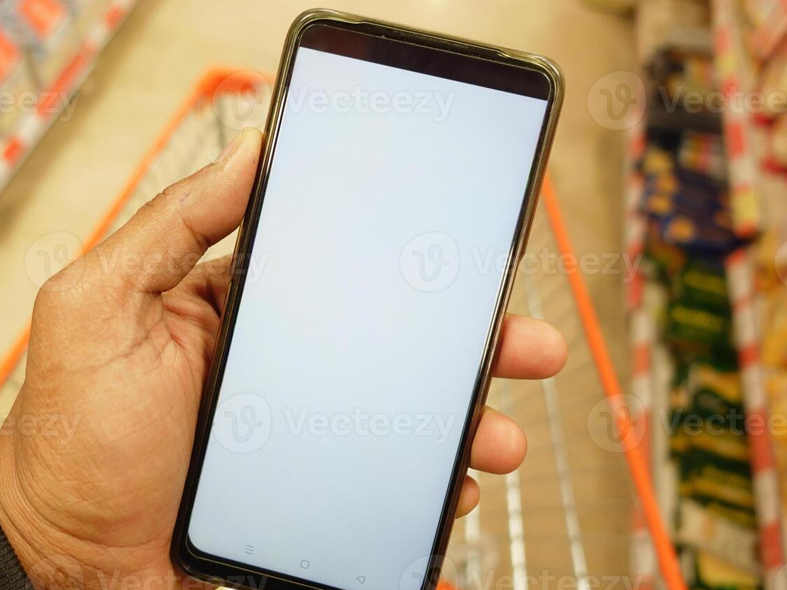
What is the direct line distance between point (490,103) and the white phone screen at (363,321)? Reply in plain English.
The distance of point (490,103) from the white phone screen at (363,321) is about 2.6 inches.
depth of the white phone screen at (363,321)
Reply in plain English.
From the lens, the white phone screen at (363,321) is about 7.9 inches away.
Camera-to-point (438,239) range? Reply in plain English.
The distance between the lens and point (438,239) is 7.8 inches.
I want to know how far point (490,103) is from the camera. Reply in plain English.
The distance from the camera to point (490,103) is 7.7 inches.
